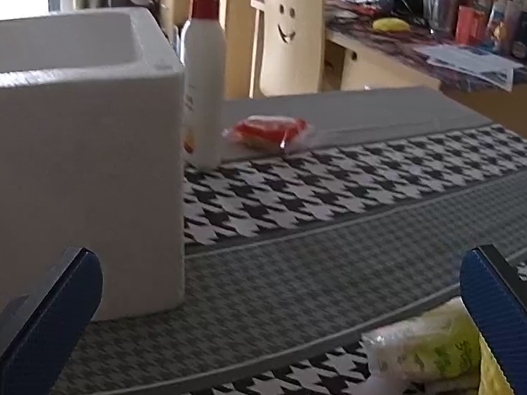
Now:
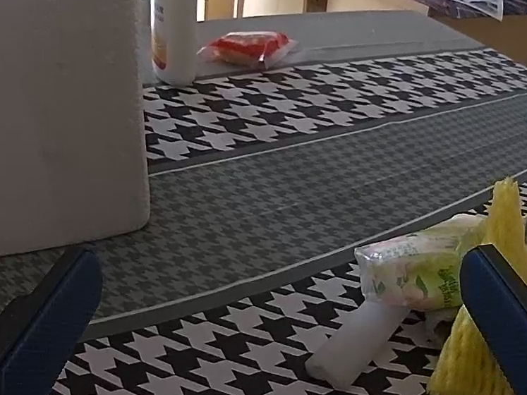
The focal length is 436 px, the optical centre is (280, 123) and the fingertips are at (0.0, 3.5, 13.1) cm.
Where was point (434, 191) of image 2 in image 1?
[438, 274]
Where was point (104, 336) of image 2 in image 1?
out of view
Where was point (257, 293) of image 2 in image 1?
[278, 366]
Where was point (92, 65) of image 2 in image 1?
[145, 178]
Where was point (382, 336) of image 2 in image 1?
out of view
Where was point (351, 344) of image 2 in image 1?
out of view
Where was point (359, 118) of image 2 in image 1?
[371, 204]
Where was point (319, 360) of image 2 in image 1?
out of view
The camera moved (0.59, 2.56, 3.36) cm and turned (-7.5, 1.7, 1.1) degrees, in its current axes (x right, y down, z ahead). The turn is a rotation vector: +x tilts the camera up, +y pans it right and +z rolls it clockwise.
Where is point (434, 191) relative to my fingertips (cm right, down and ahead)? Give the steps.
Match in image 1: (438, 274)
Lens distortion: too large to triangulate
Estimated depth ≈ 29.1 cm
Right of the camera ≈ 10.9 cm
Down from the camera ≈ 4.8 cm
Offset = (right, down, depth) - fingertips = (10.9, 4.8, 29.1) - (0.0, 3.5, 13.1) = (10.9, 1.3, 16.0) cm
Between the fingers? no
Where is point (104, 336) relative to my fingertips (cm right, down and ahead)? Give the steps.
Match in image 1: out of view, so can't triangulate
Estimated depth ≈ 17.2 cm
Right of the camera ≈ -8.1 cm
Down from the camera ≈ 9.8 cm
Offset = (right, down, depth) - fingertips = (-8.1, 9.8, 17.2) - (0.0, 3.5, 13.1) = (-8.1, 6.3, 4.1) cm
Between the fingers? no
